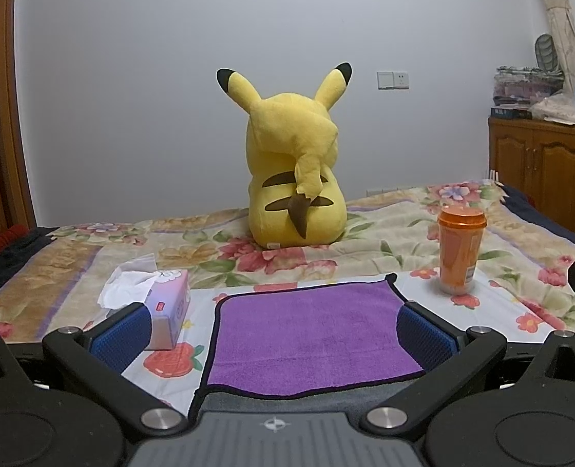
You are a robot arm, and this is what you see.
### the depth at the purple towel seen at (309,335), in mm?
508 mm

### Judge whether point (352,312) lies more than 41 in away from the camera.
nope

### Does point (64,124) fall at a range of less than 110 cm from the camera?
nope

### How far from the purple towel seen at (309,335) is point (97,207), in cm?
170.4 cm

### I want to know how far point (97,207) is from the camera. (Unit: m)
1.837 m

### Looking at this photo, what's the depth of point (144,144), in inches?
69.6 in

